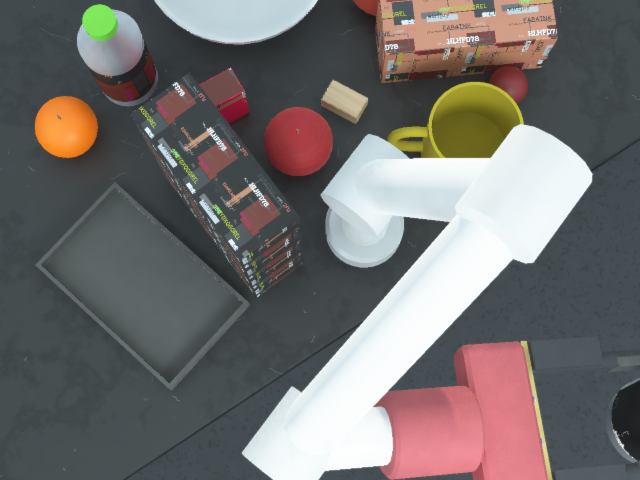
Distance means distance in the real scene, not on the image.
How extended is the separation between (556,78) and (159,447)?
1.805 feet

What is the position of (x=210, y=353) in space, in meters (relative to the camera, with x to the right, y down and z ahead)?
(-0.108, 0.112, 1.132)

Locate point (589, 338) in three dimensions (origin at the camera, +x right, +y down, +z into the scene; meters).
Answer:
(0.225, 0.082, 0.954)

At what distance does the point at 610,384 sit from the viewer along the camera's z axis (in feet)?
5.958

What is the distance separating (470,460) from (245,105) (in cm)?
43.9

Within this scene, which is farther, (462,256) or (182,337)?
(182,337)

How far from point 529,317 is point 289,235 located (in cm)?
94.7

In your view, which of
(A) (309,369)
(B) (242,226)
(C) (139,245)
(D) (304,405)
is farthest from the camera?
(A) (309,369)

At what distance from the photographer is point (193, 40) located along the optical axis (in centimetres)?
119.3

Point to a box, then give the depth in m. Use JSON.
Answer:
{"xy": [461, 37], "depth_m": 1.100}

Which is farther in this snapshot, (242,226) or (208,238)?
(208,238)

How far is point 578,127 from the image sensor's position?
46.20 inches

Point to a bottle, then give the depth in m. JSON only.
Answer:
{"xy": [117, 55], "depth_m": 1.059}

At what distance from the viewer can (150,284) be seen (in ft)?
3.746

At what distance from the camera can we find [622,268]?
1.851 metres

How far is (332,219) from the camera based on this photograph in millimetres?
1121

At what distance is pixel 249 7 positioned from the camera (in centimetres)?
119.5

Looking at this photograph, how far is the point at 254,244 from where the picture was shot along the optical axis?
927 millimetres

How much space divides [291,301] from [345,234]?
0.089m
